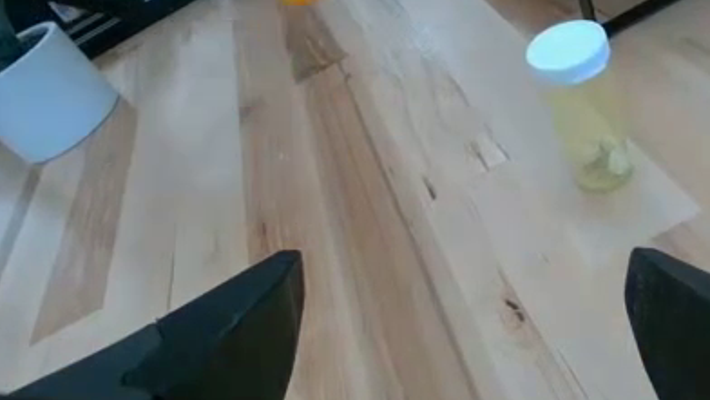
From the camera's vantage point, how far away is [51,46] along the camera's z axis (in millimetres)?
470

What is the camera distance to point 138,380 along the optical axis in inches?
2.51

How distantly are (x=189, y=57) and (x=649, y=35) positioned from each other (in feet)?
1.260

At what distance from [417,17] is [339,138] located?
113mm

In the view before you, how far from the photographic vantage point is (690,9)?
26.1 cm

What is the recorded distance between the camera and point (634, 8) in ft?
0.913

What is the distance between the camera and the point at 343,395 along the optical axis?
0.703 ft

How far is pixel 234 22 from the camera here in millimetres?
529

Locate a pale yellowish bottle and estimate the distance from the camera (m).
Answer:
(578, 104), 0.190 m

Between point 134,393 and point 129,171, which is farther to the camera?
point 129,171

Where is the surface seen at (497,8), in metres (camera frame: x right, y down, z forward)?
(0.085, -0.115, 0.341)

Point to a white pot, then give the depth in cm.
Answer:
(35, 91), 46.6 cm

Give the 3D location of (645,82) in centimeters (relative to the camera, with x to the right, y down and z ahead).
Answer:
(12.7, -5.1, 24.5)

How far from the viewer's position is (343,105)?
1.143 feet

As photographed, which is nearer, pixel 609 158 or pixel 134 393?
pixel 134 393

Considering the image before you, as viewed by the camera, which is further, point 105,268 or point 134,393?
point 105,268

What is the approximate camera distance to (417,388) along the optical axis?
0.663 feet

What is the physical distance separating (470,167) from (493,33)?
0.348 feet

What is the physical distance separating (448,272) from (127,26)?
534mm
